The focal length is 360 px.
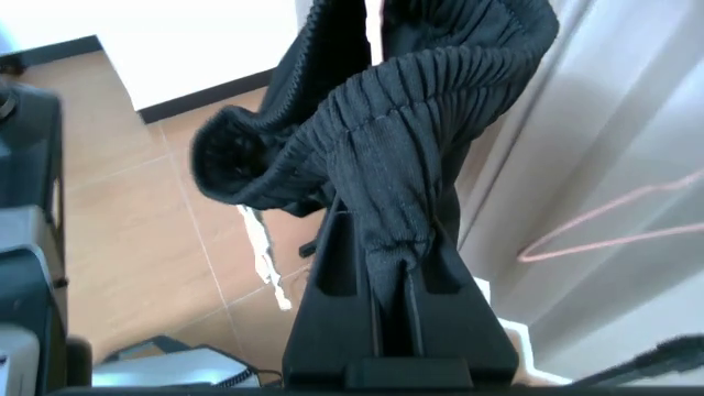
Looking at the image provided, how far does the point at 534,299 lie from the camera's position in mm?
1029

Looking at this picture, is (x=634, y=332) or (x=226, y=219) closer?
(x=634, y=332)

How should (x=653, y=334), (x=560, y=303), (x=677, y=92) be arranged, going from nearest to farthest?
(x=677, y=92)
(x=653, y=334)
(x=560, y=303)

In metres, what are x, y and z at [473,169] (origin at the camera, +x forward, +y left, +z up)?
(0.977, -0.338, 0.078)

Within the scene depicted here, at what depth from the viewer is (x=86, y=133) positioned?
1811mm

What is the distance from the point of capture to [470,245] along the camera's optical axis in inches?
44.91

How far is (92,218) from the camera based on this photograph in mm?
1507

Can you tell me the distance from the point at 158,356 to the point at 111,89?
1.737 m

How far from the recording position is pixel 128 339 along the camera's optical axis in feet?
3.969

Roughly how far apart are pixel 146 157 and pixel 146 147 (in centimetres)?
7.3

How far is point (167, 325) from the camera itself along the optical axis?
1.245 meters

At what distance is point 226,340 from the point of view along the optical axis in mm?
1211

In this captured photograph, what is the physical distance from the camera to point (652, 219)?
2.191 ft

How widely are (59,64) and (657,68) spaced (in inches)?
111.59

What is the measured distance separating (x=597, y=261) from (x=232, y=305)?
112.8 cm

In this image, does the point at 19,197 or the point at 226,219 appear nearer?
the point at 19,197

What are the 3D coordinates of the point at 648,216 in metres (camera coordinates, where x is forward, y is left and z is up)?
(0.671, -0.569, -0.034)

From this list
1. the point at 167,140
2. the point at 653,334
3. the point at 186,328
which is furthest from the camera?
the point at 167,140

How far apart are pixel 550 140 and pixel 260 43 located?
158.6 centimetres

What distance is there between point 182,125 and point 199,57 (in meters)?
0.362

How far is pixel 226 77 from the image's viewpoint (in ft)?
6.355

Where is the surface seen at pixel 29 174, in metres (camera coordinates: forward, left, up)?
(0.420, 0.383, 0.029)

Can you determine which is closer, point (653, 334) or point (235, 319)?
point (653, 334)
